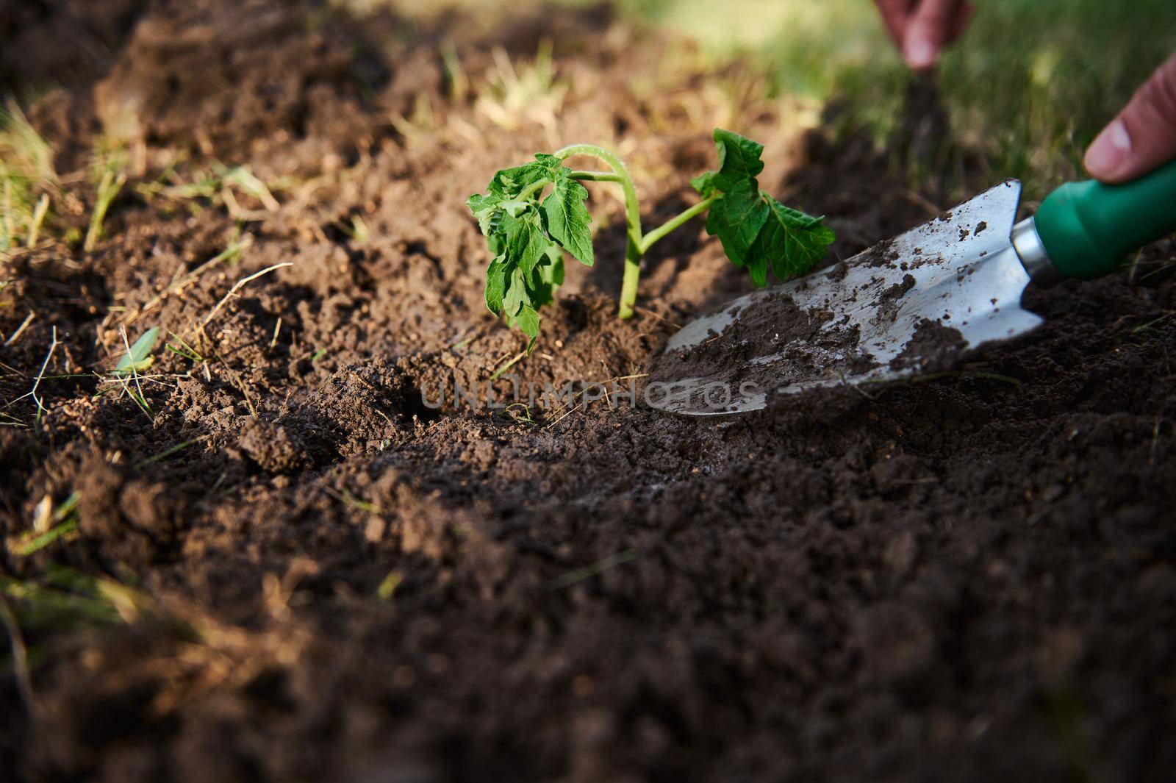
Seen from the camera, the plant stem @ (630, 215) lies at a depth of 305 mm.
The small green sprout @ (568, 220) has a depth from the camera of 269 mm.
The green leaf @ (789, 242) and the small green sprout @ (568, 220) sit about 78 mm from each other.
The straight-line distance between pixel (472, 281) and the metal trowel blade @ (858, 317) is 162 mm.
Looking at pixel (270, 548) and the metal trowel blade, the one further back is the metal trowel blade.
